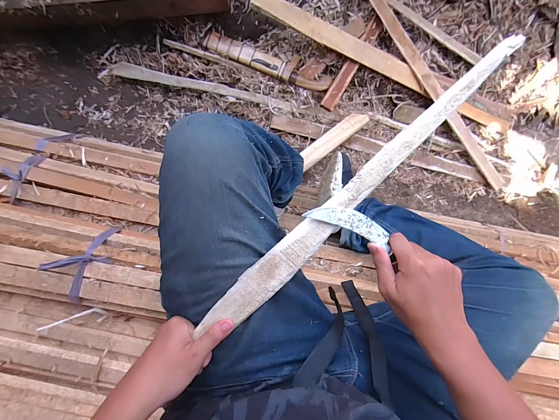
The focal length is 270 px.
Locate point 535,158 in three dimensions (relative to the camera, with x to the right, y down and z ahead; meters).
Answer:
(0.932, -0.188, 1.001)

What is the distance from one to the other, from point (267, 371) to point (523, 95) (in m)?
1.213

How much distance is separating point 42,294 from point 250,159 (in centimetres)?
46.9

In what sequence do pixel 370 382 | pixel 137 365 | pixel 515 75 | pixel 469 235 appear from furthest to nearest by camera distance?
1. pixel 515 75
2. pixel 469 235
3. pixel 370 382
4. pixel 137 365

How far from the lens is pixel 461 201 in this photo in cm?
97.5

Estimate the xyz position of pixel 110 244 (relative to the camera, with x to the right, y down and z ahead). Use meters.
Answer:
(-0.316, 0.064, 0.513)

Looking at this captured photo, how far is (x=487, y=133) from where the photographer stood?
0.981 metres

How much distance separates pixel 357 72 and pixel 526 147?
0.690 meters

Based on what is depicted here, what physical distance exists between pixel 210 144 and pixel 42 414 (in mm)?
566

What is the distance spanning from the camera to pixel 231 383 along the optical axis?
0.330 meters

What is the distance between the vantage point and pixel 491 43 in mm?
917

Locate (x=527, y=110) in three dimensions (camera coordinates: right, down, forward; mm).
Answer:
(875, -352, 969)

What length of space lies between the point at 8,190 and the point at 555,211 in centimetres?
160.7

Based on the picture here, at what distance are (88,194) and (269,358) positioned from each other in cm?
52.8

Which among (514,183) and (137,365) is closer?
(137,365)

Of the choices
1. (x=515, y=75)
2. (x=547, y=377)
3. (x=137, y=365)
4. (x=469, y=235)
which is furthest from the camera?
(x=515, y=75)

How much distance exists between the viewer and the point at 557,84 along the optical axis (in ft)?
3.078

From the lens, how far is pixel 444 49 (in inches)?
35.87

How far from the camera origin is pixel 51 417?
18.40 inches

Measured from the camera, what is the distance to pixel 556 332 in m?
0.594

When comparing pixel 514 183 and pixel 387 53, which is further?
pixel 514 183

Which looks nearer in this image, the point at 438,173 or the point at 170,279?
the point at 170,279

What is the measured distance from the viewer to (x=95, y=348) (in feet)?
1.713
